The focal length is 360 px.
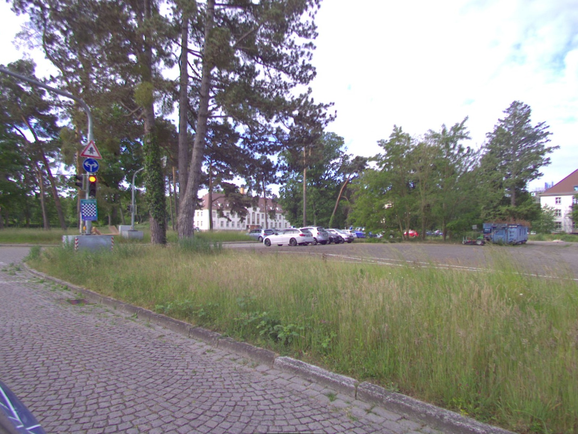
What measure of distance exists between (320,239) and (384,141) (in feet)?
35.4

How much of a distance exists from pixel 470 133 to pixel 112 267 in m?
29.4

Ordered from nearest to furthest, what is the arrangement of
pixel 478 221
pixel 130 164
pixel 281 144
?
1. pixel 281 144
2. pixel 478 221
3. pixel 130 164

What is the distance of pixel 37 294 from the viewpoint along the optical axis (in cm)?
837

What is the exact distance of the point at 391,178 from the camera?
104 feet

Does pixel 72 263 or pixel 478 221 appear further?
pixel 478 221

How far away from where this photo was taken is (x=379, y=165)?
105ft

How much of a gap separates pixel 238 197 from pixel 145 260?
33.0 metres

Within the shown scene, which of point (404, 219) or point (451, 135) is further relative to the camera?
point (404, 219)

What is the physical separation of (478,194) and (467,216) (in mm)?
1811

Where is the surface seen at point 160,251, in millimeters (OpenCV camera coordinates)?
(-5065, 1340, 14284)

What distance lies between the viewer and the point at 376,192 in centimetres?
3520

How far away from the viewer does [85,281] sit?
9.13 m

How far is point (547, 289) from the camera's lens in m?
5.63

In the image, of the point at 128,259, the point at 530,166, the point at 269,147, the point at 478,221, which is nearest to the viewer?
the point at 128,259

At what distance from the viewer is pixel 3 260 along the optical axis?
16420 millimetres

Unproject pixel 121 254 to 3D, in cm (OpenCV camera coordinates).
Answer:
(-617, 132, 1328)

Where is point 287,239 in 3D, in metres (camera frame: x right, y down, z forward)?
(-0.12, 1.78, 29.13)

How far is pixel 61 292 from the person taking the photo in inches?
353

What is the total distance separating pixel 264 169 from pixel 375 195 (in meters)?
14.8

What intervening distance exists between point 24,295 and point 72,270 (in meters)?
2.23

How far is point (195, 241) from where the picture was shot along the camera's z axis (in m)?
14.3
